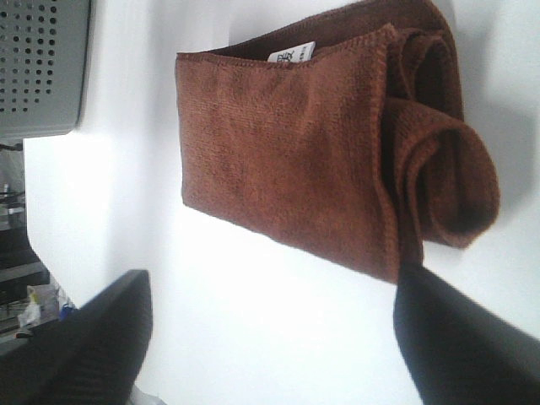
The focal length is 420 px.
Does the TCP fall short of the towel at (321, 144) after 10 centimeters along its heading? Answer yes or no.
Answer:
no
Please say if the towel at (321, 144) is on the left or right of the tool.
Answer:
The answer is right.
